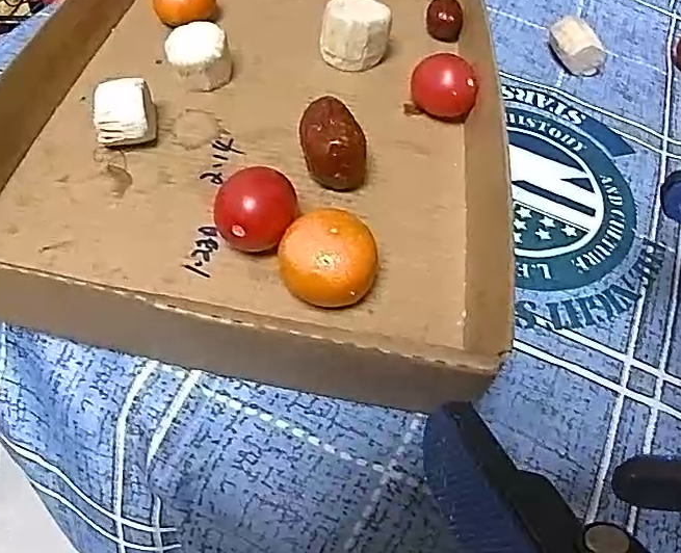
Pixel (356,314) to pixel (401,391), how far (inches)? Leave out the unit. 1.7
Pixel (567,116) to pixel (523,131), how far (inches)? Leave out the unit. 1.3
Pixel (293,327) to pixel (19,58), how far (inches)? Leave out the unit. 7.1
Need the closer of pixel (19,58) and pixel (293,327) to the camera. pixel (293,327)
